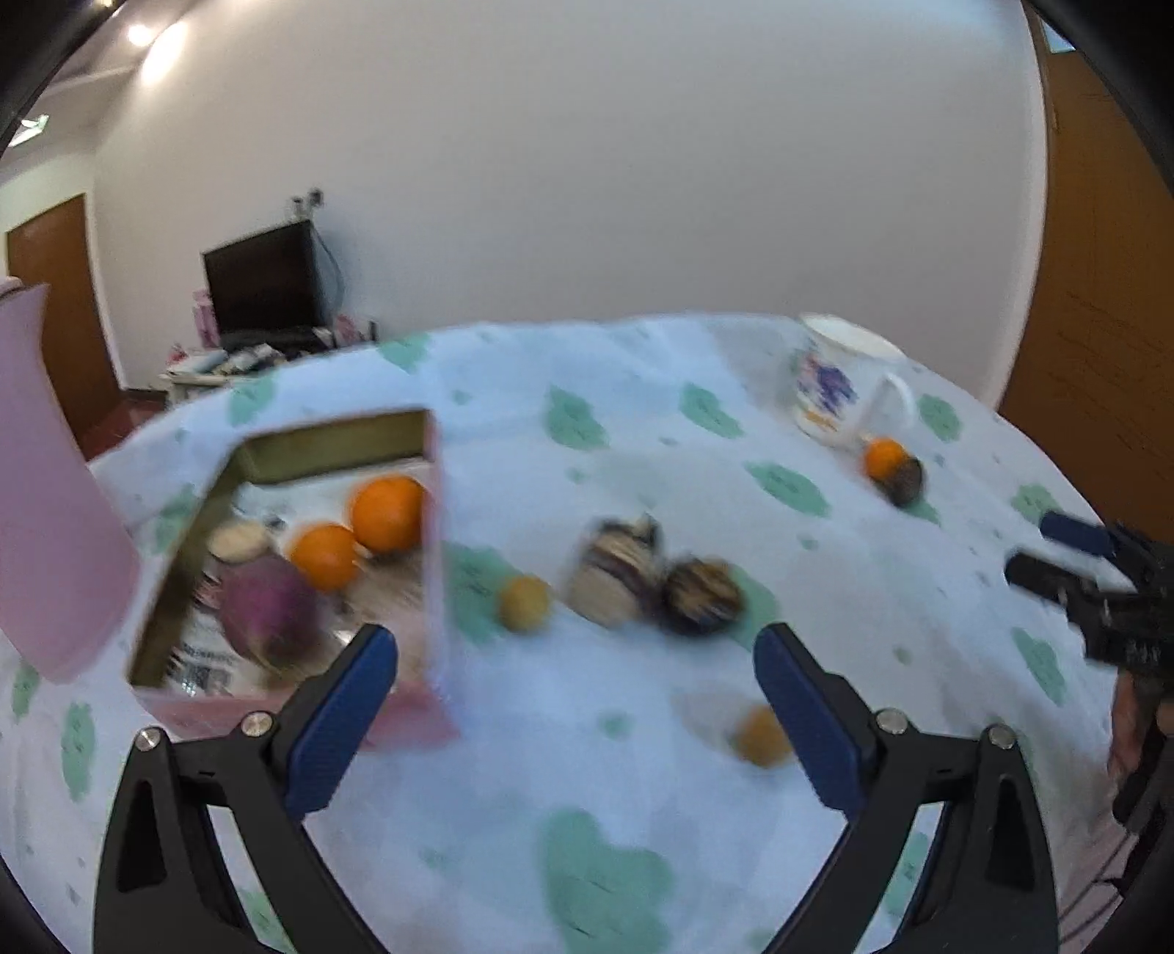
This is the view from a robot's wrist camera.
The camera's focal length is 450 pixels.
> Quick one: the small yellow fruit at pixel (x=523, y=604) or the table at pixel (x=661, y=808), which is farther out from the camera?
the small yellow fruit
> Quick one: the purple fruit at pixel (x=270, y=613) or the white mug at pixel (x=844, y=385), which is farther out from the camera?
the white mug
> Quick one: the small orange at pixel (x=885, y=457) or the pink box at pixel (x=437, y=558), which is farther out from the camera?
the small orange
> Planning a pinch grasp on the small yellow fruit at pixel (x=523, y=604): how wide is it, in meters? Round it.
0.02 meters
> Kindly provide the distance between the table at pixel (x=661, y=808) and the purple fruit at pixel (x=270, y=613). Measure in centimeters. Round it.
17 centimeters
